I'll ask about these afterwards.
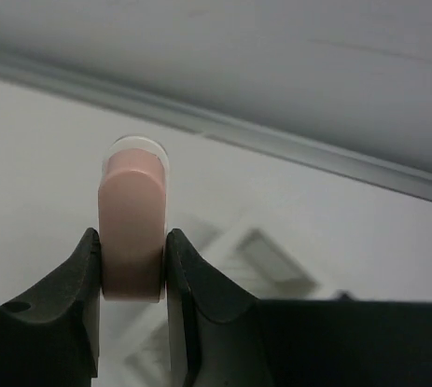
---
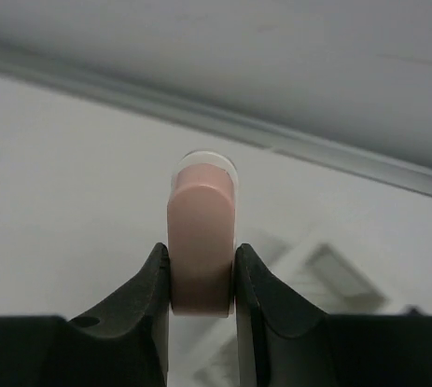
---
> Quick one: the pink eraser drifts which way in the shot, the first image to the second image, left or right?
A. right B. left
A
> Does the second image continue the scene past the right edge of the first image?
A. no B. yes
A
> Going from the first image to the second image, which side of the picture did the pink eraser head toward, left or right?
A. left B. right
B
